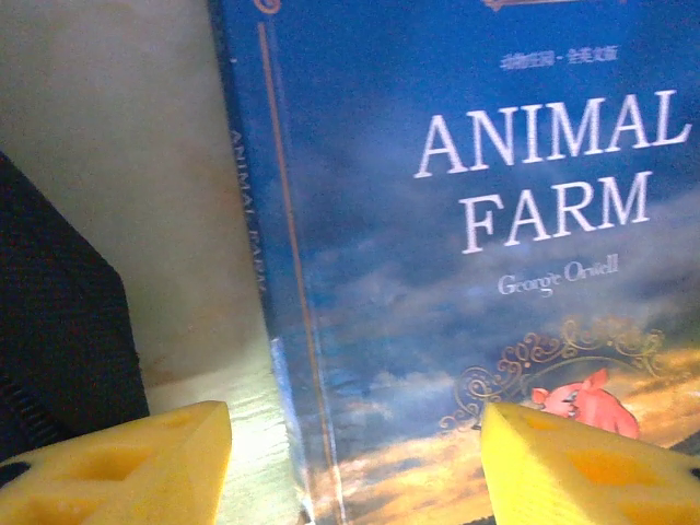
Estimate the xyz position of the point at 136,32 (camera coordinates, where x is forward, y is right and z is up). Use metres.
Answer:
(0.091, -0.046, 0.049)

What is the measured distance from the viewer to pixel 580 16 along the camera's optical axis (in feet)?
0.313

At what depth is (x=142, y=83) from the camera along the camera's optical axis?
0.305ft

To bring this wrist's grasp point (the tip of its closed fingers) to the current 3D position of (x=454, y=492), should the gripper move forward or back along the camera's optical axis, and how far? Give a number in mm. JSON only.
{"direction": "forward", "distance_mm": 21}

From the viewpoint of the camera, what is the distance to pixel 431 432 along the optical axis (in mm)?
110

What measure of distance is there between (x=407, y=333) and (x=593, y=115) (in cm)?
6.8

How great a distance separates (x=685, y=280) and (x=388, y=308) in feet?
0.280

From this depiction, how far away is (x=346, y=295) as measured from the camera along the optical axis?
98mm

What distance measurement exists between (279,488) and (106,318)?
6.9 cm

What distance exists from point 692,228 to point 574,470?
0.087 m

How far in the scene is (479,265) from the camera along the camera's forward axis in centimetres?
10.3

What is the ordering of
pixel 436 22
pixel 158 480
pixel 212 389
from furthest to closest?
pixel 212 389 → pixel 436 22 → pixel 158 480

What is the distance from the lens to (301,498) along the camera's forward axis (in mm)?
108

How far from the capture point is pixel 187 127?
97 millimetres

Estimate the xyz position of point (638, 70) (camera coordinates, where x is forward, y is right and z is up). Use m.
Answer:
(0.101, 0.069, 0.046)

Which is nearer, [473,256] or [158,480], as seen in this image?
[158,480]

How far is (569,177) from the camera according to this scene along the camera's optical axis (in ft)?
0.341

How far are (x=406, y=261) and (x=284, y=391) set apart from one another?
42 mm

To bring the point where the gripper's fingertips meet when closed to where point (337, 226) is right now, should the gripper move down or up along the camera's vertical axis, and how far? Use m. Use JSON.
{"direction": "up", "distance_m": 0.037}

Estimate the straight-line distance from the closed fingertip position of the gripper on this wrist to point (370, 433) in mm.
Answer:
18

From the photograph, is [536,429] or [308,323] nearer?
[536,429]

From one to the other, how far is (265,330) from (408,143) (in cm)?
5.8

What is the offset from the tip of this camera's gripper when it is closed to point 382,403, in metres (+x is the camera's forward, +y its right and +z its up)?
(0.010, 0.007, -0.005)

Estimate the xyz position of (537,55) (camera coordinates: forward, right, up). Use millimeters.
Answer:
(95, 42, 46)

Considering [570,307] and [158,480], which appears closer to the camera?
[158,480]

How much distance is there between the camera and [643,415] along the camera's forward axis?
0.123 metres

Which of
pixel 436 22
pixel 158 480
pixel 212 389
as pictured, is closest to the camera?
pixel 158 480
